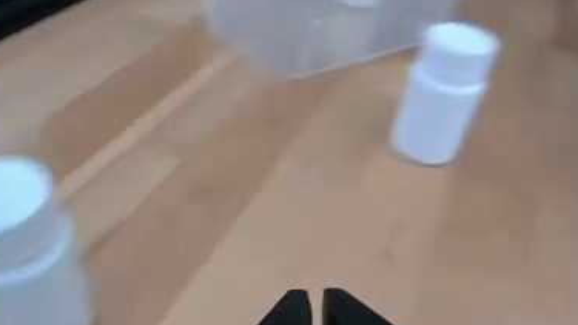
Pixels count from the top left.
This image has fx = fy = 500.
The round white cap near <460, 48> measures 37 mm across.
